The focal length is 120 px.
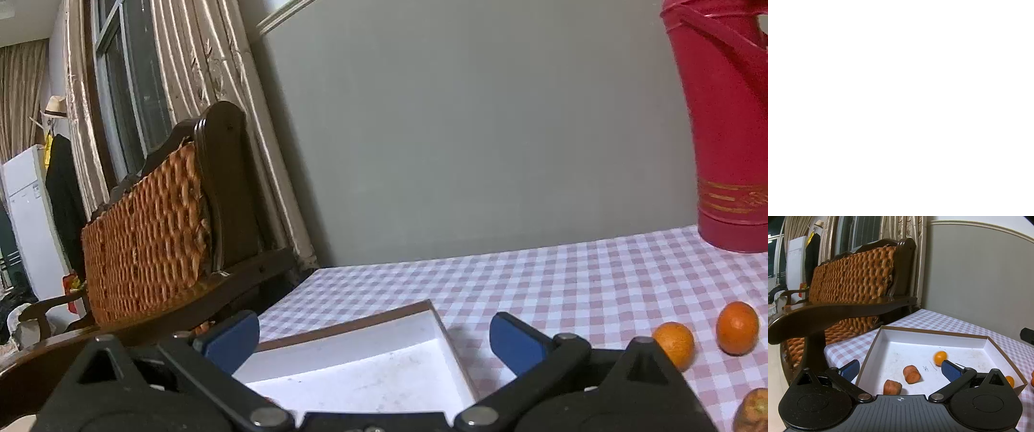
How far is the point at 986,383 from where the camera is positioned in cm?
6.4

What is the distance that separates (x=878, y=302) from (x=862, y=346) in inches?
8.05

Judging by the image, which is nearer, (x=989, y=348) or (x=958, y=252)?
(x=989, y=348)

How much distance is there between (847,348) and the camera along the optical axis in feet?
0.97

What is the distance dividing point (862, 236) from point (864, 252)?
28.79 inches

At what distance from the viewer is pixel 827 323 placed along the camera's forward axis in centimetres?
29.3

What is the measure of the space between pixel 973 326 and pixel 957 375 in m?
0.51

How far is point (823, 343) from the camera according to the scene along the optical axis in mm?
318

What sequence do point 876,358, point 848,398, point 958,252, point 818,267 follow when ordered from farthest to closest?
point 818,267 > point 958,252 > point 876,358 > point 848,398

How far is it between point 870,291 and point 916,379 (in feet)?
1.81

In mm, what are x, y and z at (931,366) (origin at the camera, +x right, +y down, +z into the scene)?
(66, 77, 259)

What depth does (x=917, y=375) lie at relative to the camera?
20.9 centimetres

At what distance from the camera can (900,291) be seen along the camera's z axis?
24.23 inches

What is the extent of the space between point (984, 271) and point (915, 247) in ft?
1.27

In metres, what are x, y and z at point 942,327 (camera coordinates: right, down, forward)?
(0.166, -0.015, 0.477)

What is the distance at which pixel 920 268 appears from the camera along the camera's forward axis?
614 mm

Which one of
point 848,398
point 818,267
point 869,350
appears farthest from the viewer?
point 818,267

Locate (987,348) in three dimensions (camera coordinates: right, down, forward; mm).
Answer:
(266, 54, 313)

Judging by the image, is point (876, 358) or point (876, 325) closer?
point (876, 358)

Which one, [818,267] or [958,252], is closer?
[958,252]

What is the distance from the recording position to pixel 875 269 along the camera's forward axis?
2.008ft

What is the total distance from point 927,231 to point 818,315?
718 mm

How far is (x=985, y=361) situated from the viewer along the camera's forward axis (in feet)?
0.92
